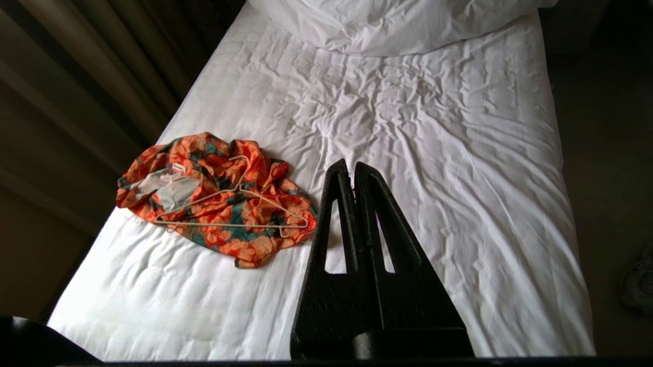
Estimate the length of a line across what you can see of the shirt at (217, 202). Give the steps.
Real size ≈ 30.9 cm
Edge pixels: (197, 243), (249, 140)
Size in pixels = √((249 − 197)² + (243 − 140)²) = 115 px
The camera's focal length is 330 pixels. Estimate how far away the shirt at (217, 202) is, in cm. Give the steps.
Depth = focal length × real size ÷ size in pixels = 330 × 30.9 ÷ 115 = 88.7 cm
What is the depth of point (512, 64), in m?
0.963
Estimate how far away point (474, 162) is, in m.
0.799
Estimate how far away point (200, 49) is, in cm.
209.8
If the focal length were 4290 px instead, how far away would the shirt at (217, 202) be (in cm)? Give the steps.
Depth = focal length × real size ÷ size in pixels = 4290 × 30.9 ÷ 115 = 1152.7 cm
